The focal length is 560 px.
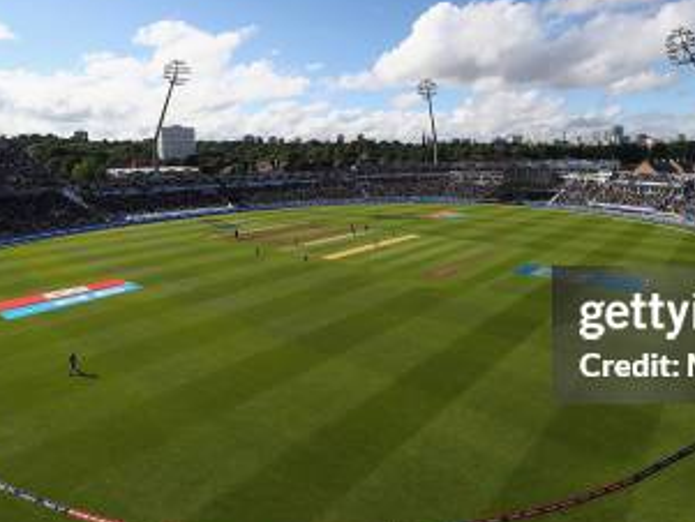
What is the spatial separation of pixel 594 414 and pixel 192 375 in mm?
15389

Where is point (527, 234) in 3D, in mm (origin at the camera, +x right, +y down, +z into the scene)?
(18290, -2765, 54236)

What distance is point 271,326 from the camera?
29590 millimetres

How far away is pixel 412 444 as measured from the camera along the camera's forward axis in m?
18.3

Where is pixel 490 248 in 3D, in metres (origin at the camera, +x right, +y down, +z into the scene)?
(12.71, -1.25, 47.69)

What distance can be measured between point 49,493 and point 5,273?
33334 mm

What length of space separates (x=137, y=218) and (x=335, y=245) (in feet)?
118

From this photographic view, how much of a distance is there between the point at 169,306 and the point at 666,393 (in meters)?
25.9

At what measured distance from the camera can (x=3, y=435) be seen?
20955mm

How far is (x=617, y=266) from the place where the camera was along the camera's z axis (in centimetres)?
3997

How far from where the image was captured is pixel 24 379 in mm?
25181

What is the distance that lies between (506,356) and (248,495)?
40.4 ft

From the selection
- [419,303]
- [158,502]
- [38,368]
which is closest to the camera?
[158,502]

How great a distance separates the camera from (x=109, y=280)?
137ft

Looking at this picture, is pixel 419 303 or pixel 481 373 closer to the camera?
pixel 481 373

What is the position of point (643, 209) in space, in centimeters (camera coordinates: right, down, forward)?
(3775, -655, 6641)

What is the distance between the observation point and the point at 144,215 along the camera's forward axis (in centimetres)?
7699

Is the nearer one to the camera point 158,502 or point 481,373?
point 158,502

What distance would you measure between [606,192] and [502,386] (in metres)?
63.3

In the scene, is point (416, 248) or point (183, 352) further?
point (416, 248)

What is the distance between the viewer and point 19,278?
43903mm

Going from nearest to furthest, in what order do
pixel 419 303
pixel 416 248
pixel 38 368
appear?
pixel 38 368, pixel 419 303, pixel 416 248

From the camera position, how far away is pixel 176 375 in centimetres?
2453
